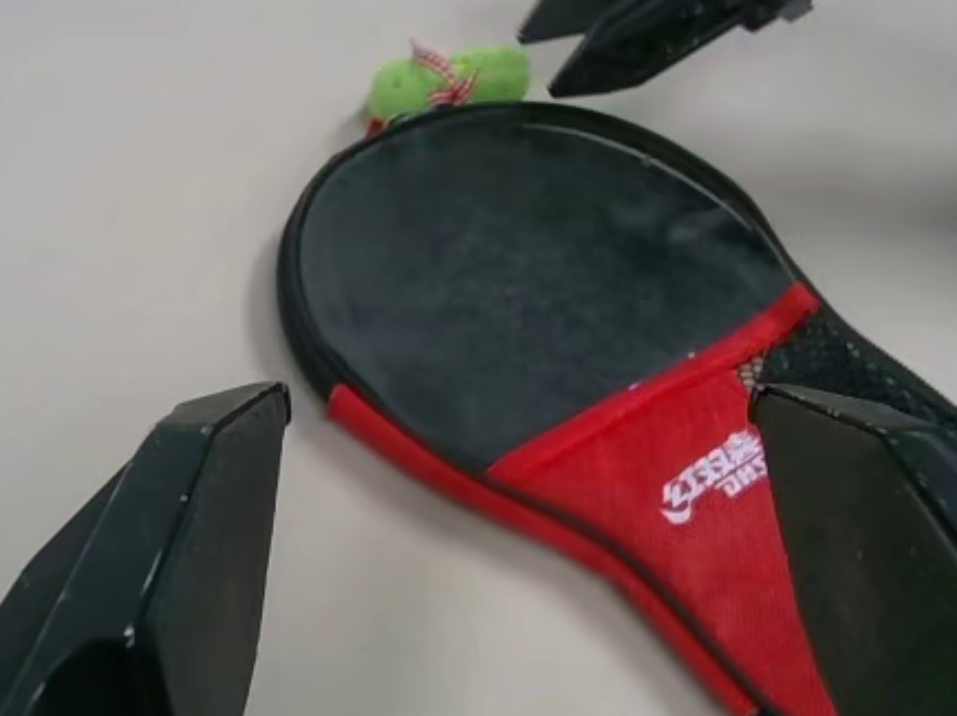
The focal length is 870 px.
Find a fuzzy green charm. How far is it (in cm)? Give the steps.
Pixel: (420, 82)
Edges: (371, 90), (527, 61)
Size in pixels = sqrt((527 - 371)^2 + (90 - 61)^2) = 159 px
Actual size: about 7.1 cm
Distance from the camera = focal length * actual size / size in pixels = 870 * 7.1 / 159 = 38.8 cm
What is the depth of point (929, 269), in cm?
32.7
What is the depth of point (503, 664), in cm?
21.5
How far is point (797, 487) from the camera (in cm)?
9.4
